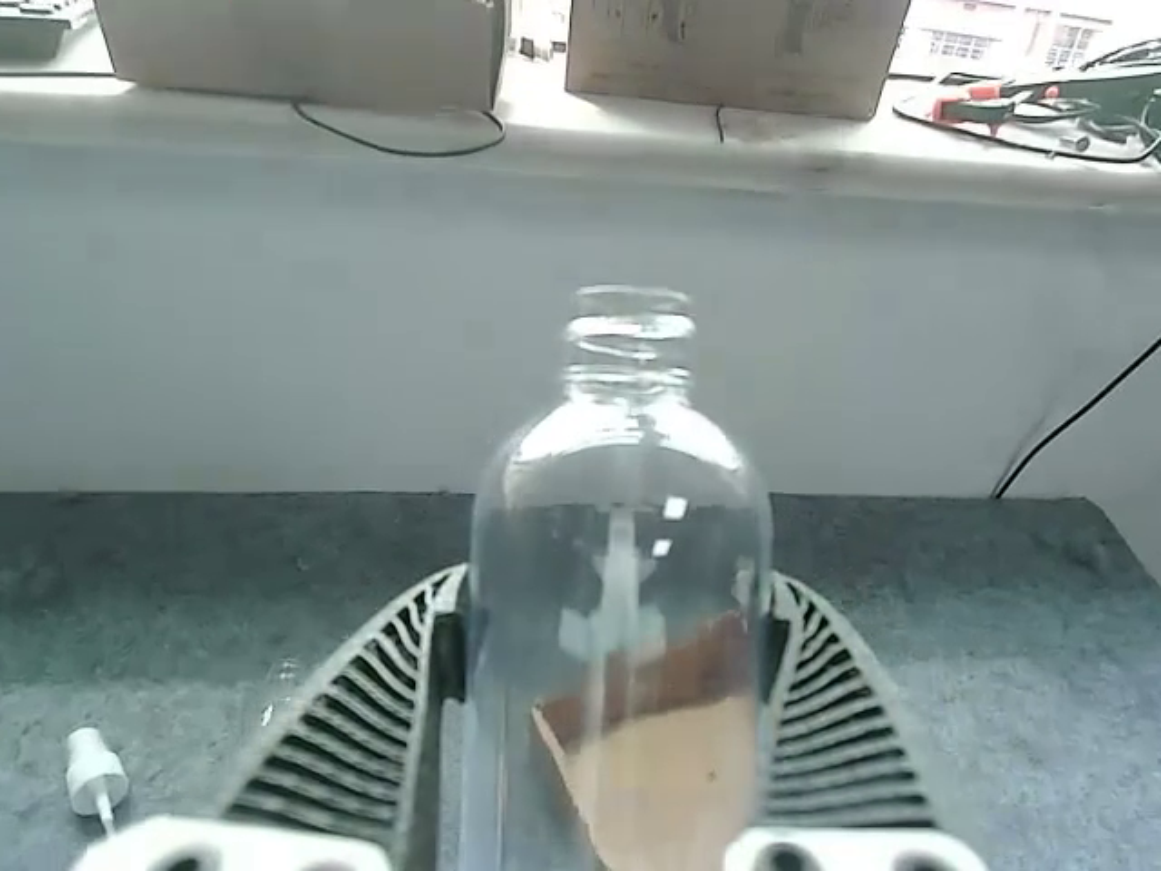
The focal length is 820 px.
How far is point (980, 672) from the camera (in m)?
0.472
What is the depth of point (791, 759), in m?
0.093
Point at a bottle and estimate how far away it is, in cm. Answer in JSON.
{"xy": [619, 581], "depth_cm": 11.1}
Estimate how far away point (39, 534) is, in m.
0.493
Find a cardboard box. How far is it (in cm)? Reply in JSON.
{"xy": [771, 55], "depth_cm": 43.8}
